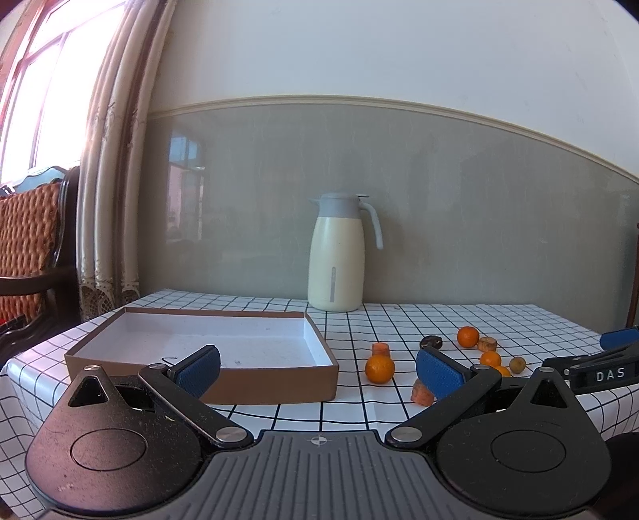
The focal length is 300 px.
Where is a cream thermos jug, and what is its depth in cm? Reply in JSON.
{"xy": [336, 262], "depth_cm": 66.3}
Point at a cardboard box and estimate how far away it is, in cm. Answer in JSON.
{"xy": [276, 356], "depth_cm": 42.6}
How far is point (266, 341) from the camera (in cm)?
48.2
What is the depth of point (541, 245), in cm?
75.8
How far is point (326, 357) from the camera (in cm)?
35.5
